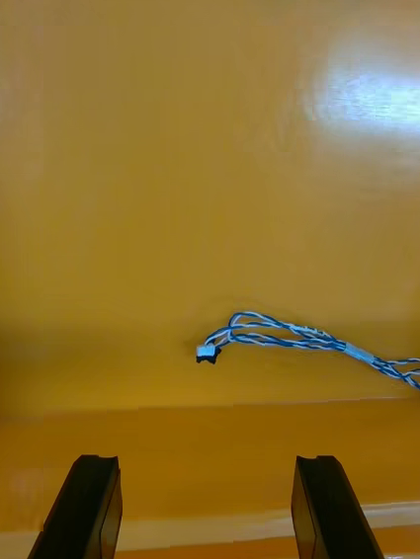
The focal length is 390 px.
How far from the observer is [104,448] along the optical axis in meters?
0.193

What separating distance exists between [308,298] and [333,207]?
0.047 metres

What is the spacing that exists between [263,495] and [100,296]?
11.8 cm

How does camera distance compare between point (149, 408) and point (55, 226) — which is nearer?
point (55, 226)

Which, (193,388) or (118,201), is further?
(193,388)

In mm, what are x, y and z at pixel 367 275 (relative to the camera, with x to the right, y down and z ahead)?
(81, -2, 202)

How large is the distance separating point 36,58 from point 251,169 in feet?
0.327

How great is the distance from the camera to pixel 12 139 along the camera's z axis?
0.534ft

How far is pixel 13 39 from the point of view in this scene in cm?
15.2

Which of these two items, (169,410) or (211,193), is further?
(169,410)

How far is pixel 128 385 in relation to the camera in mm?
205

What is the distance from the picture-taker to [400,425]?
212 mm

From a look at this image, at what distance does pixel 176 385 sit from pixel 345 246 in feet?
0.372

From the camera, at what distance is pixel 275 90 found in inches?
6.65

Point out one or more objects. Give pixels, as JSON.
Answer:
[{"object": "blue-white cable", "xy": [305, 340]}]

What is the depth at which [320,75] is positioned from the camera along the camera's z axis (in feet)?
0.556

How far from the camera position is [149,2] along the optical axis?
153 mm

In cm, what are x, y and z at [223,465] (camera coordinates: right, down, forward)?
(0.7, 9.0, 18.8)
